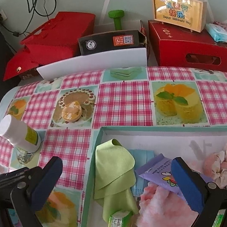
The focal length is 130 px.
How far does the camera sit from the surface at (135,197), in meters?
0.159 m
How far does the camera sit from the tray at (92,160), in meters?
0.195 m
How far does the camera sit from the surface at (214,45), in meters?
0.299 m
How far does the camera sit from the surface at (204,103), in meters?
0.238 m
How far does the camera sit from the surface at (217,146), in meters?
0.181 m
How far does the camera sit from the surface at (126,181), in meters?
0.167 m
